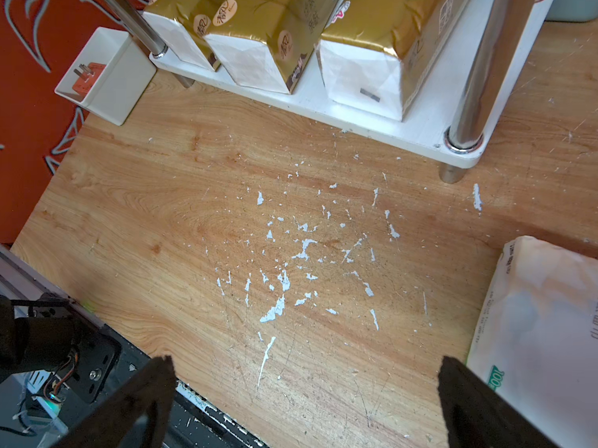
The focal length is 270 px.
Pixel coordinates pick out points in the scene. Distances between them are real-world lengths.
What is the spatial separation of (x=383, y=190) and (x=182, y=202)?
29.6 cm

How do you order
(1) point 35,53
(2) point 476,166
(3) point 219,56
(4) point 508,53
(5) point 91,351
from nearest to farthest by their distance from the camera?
1. (4) point 508,53
2. (2) point 476,166
3. (3) point 219,56
4. (5) point 91,351
5. (1) point 35,53

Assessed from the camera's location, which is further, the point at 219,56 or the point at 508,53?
the point at 219,56

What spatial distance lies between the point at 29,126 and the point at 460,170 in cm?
75.9

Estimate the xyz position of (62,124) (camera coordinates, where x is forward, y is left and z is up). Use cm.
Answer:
(58.8, 50.2, 19.8)

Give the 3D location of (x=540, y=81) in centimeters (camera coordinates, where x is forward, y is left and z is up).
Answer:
(28.5, -27.0, 14.8)

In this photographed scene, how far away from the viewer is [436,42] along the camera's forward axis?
0.234m

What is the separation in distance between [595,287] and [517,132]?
0.558 ft

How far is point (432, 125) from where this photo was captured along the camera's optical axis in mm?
244

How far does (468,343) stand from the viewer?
23.9 centimetres

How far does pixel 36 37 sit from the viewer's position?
52.1 cm

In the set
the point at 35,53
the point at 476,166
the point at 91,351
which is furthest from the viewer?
the point at 35,53

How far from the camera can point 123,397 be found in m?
0.075

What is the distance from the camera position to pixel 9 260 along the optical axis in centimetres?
52.3

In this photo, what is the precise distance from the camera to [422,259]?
0.898 ft

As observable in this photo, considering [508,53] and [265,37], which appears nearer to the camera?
[508,53]

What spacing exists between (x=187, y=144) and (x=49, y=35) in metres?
0.379

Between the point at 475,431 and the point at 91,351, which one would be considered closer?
the point at 475,431

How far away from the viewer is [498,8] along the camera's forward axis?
0.124m

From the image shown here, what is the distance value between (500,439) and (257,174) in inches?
13.93

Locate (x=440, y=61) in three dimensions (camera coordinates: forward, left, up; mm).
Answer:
(262, -143, 153)

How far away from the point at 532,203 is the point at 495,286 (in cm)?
9.6

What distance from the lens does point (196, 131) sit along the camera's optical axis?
1.490 feet
